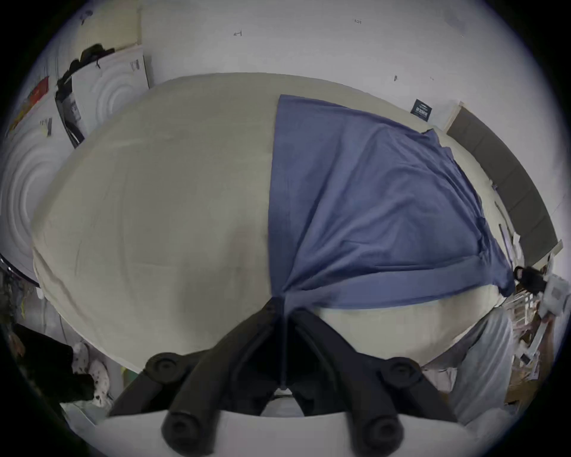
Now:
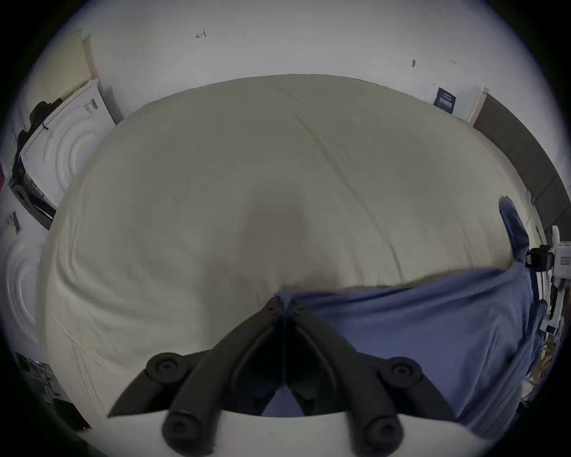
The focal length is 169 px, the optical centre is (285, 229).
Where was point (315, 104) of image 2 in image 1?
[310, 90]
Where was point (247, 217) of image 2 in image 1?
[275, 109]
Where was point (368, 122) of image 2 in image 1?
[337, 100]
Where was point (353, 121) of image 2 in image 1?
[328, 98]
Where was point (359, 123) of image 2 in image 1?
[331, 99]
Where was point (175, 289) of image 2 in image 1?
[242, 118]
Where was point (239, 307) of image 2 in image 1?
[271, 122]
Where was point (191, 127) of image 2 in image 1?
[238, 87]
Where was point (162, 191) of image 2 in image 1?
[230, 102]
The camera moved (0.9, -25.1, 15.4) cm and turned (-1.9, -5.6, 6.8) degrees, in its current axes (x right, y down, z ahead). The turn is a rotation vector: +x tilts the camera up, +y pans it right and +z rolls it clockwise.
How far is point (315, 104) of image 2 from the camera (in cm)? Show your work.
Match in image 1: (310, 90)
Lens distortion: too large to triangulate
Estimated depth ≈ 26.5 cm
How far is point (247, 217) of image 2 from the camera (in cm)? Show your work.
Match in image 1: (275, 109)
Lens distortion: too large to triangulate
Estimated depth ≈ 14.0 cm
